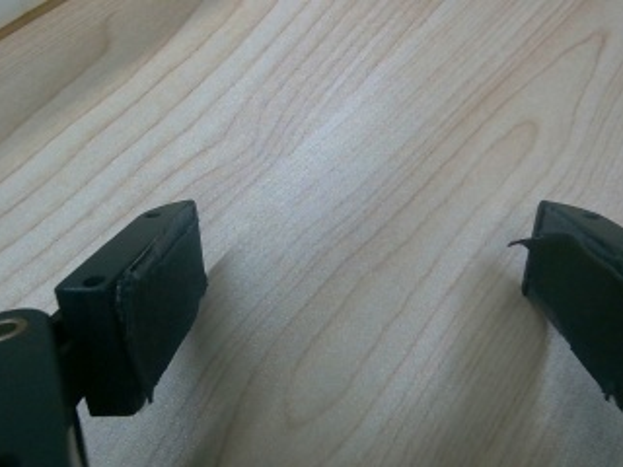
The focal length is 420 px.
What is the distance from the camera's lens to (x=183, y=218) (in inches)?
3.27

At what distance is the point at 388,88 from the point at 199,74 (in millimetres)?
58

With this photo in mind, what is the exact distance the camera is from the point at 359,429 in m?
0.088

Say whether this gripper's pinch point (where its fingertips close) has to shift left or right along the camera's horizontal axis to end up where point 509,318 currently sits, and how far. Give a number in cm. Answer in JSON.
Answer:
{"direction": "right", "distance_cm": 3.1}

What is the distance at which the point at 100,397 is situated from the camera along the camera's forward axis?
6.4 centimetres

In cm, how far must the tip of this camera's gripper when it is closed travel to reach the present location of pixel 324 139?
3.2

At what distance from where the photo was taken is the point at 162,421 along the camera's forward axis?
0.091 metres

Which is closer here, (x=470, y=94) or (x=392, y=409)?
(x=392, y=409)

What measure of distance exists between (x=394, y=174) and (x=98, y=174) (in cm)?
8.1

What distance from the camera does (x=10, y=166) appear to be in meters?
0.120

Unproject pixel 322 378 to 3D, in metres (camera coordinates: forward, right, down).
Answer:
(0.093, 0.002, 0.032)

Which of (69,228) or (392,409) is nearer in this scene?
(392,409)

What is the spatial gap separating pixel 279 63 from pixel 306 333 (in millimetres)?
85

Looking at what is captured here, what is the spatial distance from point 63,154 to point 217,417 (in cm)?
8.4

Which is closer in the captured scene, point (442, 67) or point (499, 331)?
point (499, 331)

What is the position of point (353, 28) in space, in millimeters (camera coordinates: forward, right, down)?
(138, 14, -68)

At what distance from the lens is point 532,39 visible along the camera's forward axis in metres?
0.133

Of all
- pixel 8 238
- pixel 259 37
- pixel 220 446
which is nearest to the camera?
pixel 220 446

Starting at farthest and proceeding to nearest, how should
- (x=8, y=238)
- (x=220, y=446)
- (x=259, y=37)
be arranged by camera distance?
1. (x=259, y=37)
2. (x=8, y=238)
3. (x=220, y=446)

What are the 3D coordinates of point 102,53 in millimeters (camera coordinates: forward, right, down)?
(137, -66, -57)

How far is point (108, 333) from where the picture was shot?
0.201 feet

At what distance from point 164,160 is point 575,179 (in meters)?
0.113

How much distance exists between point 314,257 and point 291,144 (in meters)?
0.035

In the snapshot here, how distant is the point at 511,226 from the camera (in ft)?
0.348

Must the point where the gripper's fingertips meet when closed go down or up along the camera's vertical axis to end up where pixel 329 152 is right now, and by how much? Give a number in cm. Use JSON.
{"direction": "up", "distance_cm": 2.4}

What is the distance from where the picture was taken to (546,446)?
0.278 feet

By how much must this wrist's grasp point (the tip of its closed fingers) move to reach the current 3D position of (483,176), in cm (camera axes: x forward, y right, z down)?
(0.2, 3.1, -1.8)
